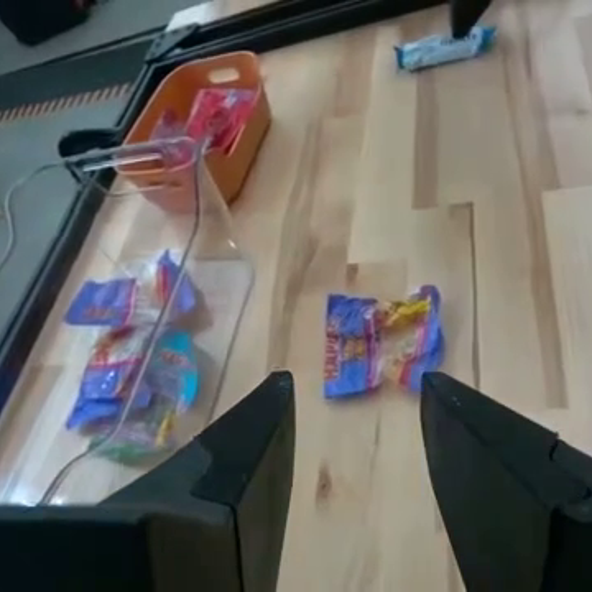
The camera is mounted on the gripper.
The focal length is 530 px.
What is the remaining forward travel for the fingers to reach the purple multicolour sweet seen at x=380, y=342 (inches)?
7.8
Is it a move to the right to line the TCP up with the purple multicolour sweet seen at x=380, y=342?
Yep
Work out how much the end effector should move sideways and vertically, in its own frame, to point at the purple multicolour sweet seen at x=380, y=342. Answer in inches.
right by 1.2 and down by 3.1
